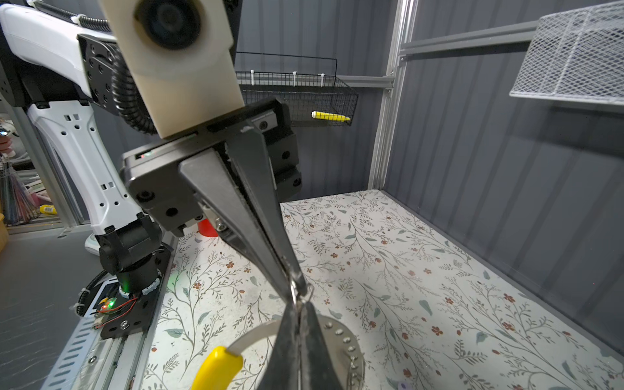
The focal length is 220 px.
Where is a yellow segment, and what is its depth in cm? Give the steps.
Location: (319, 115)
Edge pixels: (311, 114), (351, 119)
Span in pixels = sqrt((351 - 311)^2 + (119 - 114)^2) = 40 px
Physical span: about 11.5 cm
Distance = focal length * physical span / span in pixels = 220 * 11.5 / 40 = 63.2 cm
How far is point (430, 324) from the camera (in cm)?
39.2
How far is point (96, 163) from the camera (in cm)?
34.8
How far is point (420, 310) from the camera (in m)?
0.415
